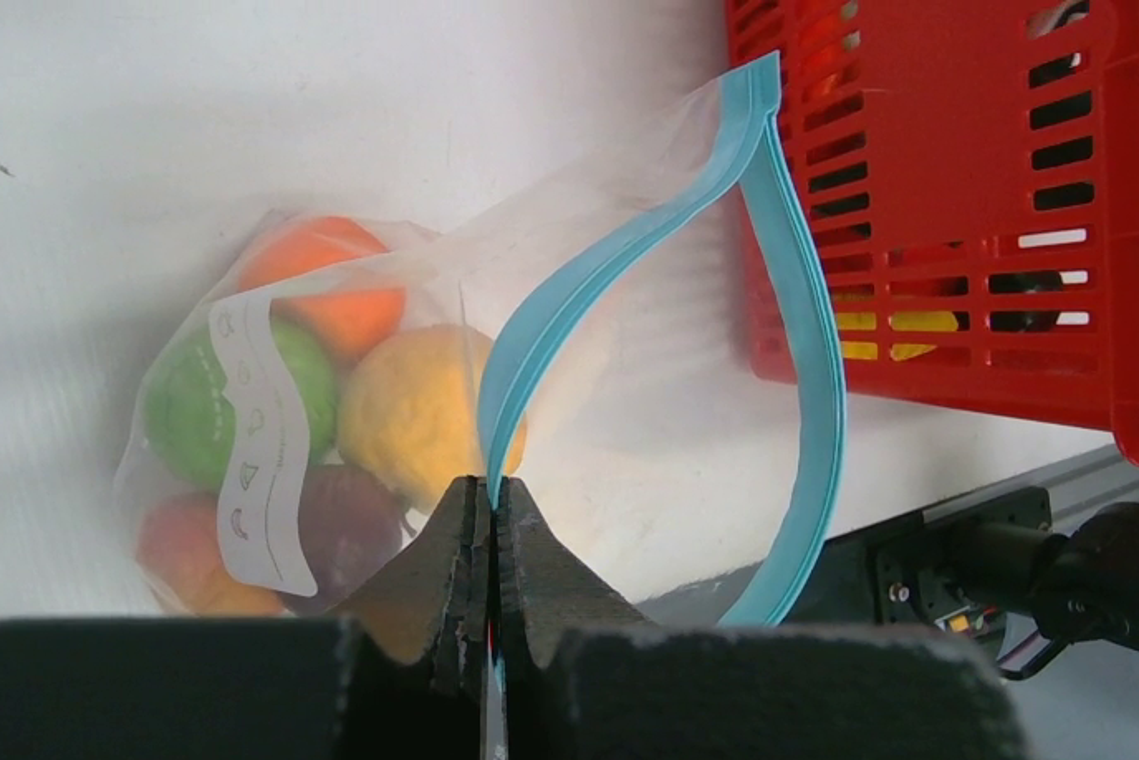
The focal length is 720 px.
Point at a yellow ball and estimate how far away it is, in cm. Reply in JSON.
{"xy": [413, 406], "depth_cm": 26.6}
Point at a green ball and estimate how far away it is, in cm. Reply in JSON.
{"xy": [197, 398], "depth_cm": 26.7}
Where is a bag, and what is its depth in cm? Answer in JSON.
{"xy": [290, 414], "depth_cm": 26.2}
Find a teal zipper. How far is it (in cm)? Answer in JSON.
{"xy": [818, 381], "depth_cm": 17.3}
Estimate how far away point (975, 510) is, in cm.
52.5
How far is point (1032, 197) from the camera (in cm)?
26.4
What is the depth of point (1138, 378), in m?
0.229
